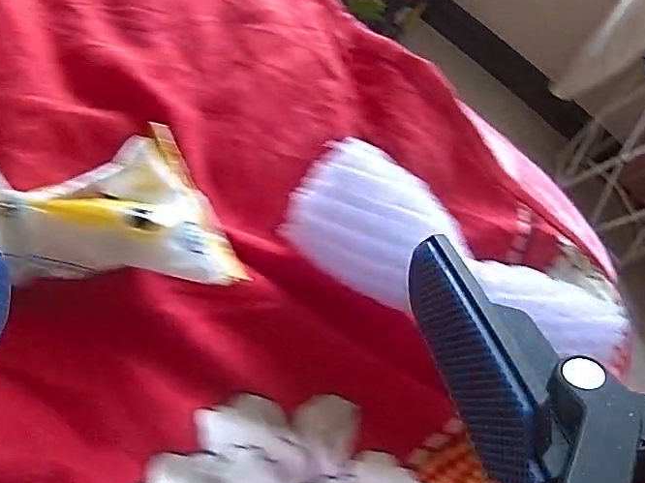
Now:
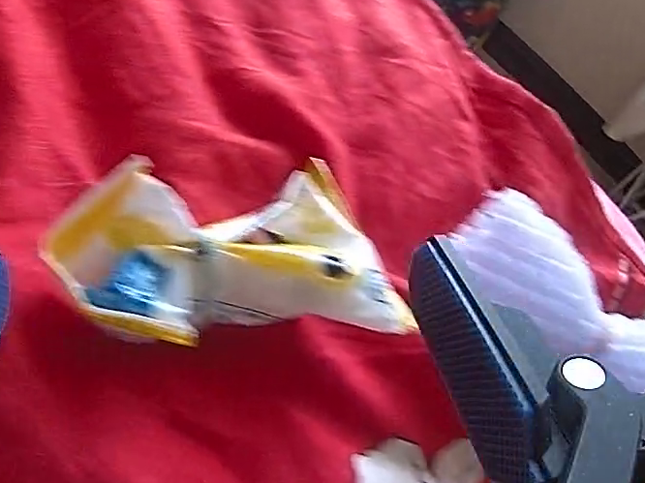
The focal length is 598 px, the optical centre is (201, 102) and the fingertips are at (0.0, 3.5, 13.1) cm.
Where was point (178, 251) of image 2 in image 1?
out of view
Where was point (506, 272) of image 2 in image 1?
[352, 223]
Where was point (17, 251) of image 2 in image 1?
out of view
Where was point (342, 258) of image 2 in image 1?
[151, 211]
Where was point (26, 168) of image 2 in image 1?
out of view
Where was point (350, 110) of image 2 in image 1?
[205, 77]
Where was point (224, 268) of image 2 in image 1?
[33, 223]
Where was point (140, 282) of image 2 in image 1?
out of view
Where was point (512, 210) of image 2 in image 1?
[355, 160]
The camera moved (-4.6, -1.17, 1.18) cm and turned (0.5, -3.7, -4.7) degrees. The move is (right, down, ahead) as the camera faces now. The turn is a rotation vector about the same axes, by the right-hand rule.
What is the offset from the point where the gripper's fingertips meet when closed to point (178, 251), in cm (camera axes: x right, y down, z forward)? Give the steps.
In image 1: out of view, so can't triangulate
Depth by eye ≈ 14.9 cm
Right of the camera = (x − centre x) × depth ÷ focal length = (178 − 201) × 14.9 ÷ 598 = -0.6 cm
Down from the camera = (y − centre y) × depth ÷ focal length = (251 − 102) × 14.9 ÷ 598 = 3.7 cm
From the fingertips = (right, down, depth) − fingertips = (-0.6, 3.7, 14.9) − (0.0, 3.5, 13.1) = (-0.6, 0.2, 1.8) cm
Would the fingertips close on that exact spot? no
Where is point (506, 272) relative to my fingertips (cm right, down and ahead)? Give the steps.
In image 1: (352, 223)
Lens distortion: too large to triangulate
Depth by eye ≈ 18.2 cm
Right of the camera ≈ 10.6 cm
Down from the camera ≈ 5.9 cm
From the fingertips = (right, down, depth) − fingertips = (10.6, 5.9, 18.2) − (0.0, 3.5, 13.1) = (10.6, 2.4, 5.1) cm
Would the fingertips close on that exact spot? no
